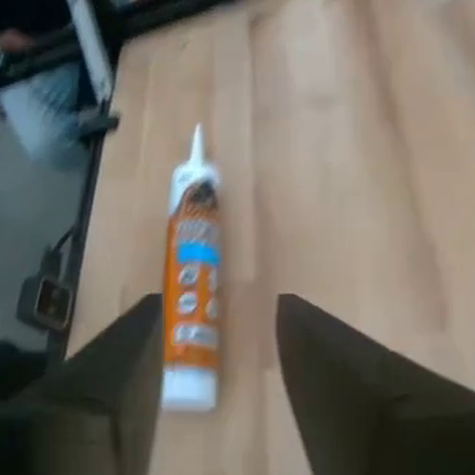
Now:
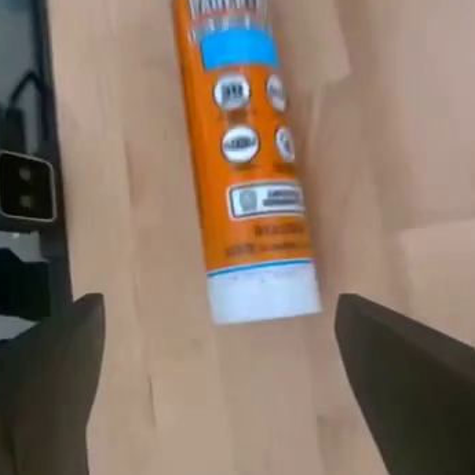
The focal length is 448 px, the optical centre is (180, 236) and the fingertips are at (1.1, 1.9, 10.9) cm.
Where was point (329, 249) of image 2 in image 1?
[228, 371]
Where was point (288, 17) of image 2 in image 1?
[230, 241]
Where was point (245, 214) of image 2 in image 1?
[182, 341]
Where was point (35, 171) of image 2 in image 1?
[61, 293]
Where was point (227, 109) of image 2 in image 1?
[184, 284]
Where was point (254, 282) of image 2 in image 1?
[184, 379]
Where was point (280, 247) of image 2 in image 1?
[200, 362]
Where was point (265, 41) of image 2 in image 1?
[211, 254]
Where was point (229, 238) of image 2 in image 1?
[172, 352]
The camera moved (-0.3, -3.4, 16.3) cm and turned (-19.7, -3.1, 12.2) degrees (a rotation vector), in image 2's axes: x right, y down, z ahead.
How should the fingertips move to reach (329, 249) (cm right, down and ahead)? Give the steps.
Match in image 1: (228, 371)
Lens distortion: small
Without the rotation = (228, 371) rotated by (19.7, 3.1, -12.2) degrees = (261, 199)
Shift in x = 261 - 329 = -68 px
Pixels from centre = 261 - 180 = 81 px
Depth = (focal length * move right - pixels from centre * move ahead) / shift = (448 * (-0.3) - 81 * 16.3) / (-68) = (-134.4 - 1320.3) / (-68) = -1454.7 / (-68) = 21.4 cm
Right of the camera = (x - centre x) * depth / focal length = (329 - 180) * 21.4 / 448 = 7.1 cm
Down from the camera = (y - centre y) * depth / focal length = (249 - 236) * 21.4 / 448 = 0.6 cm
Offset = (right, down, depth) - fingertips = (7.1, 0.6, 21.4) - (1.1, 1.9, 10.9) = (6.0, -1.3, 10.5) cm
Would closing now pinch that exact spot? no
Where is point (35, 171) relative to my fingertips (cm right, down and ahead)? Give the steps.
Match in image 1: (61, 293)
Lens distortion: small
Without the rotation = (61, 293) rotated by (19.7, 3.1, -12.2) degrees = (84, 160)
Shift in x = 84 - 35 = 49 px
Pixels from centre = 84 - 180 = -96 px
Depth = (focal length * move right - pixels from centre * move ahead) / shift = (448 * (-0.3) - (-96) * 16.3) / 49 = (-134.4 - (-1564.8)) / 49 = 1430.4 / 49 = 29.2 cm
Right of the camera = (x - centre x) * depth / focal length = (35 - 180) * 29.2 / 448 = -9.5 cm
Down from the camera = (y - centre y) * depth / focal length = (171 - 236) * 29.2 / 448 = -4.2 cm
Offset = (right, down, depth) - fingertips = (-9.5, -4.2, 29.2) - (1.1, 1.9, 10.9) = (-10.6, -6.1, 18.3) cm
Would closing now pinch that exact spot? no
